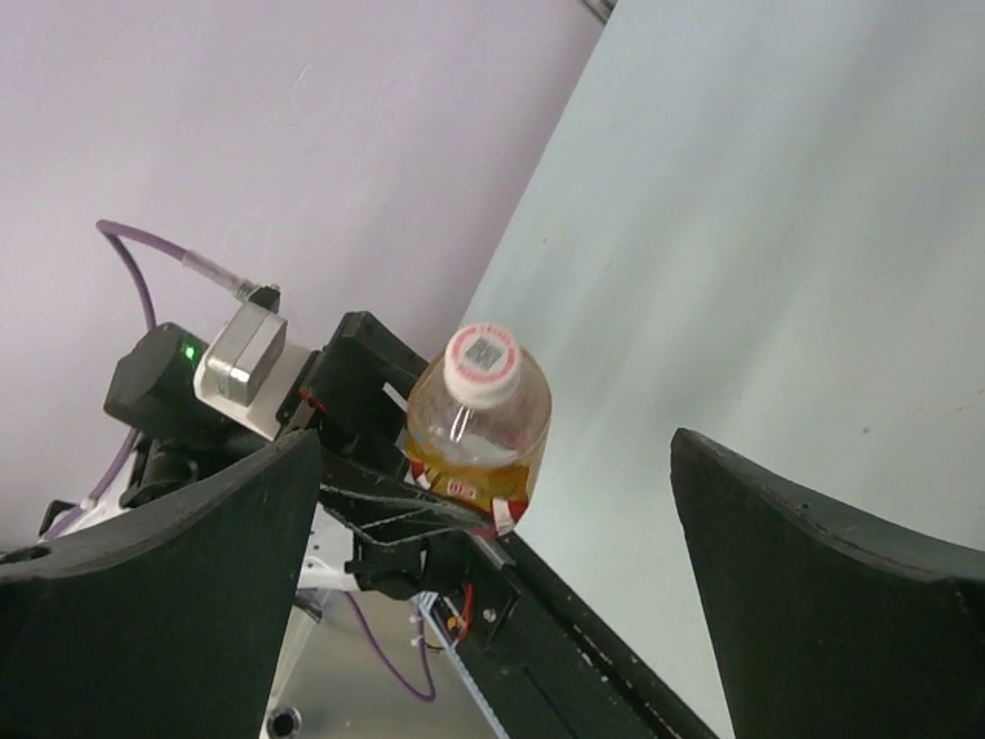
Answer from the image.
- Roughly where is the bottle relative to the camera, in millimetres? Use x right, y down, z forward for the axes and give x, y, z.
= (-8, 12, 268)
